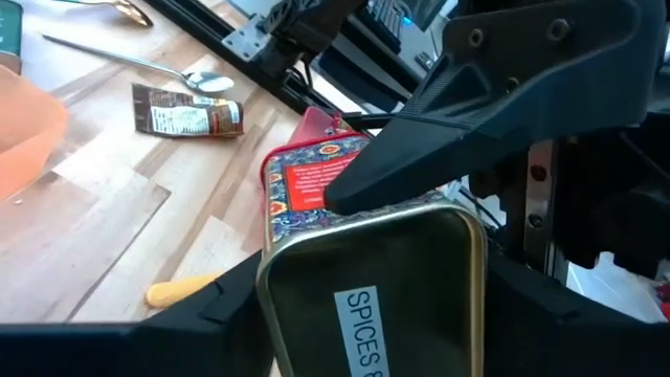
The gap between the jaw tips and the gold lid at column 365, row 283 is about 0.04 m.
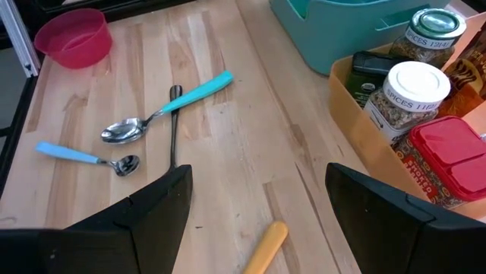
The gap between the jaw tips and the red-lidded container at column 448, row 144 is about 0.17 m.
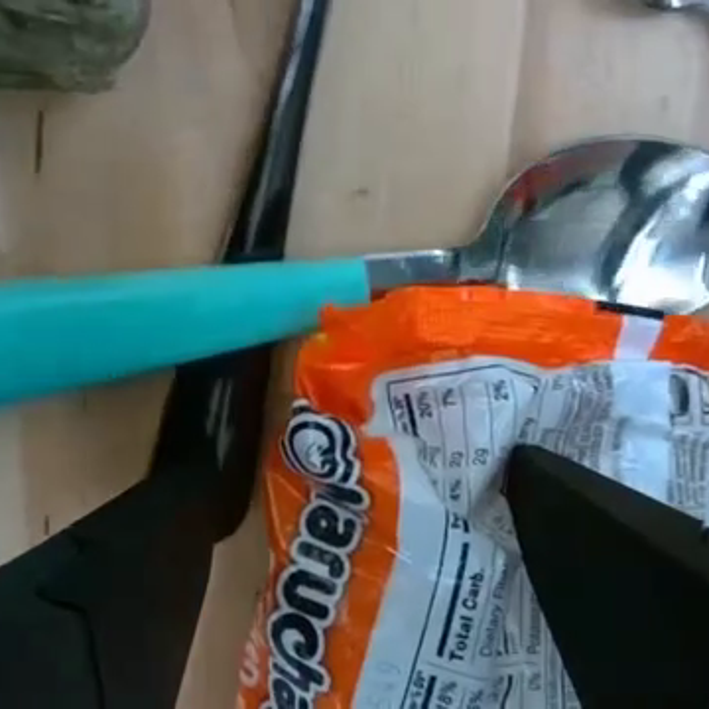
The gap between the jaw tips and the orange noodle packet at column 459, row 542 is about 0.02 m.
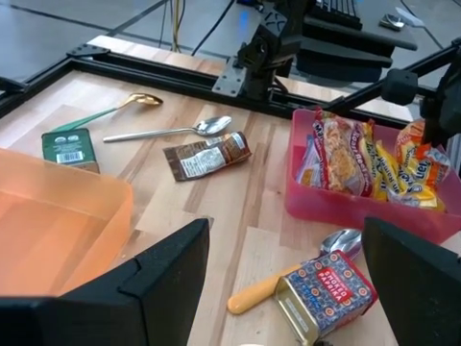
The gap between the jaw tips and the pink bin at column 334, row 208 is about 0.31 m.
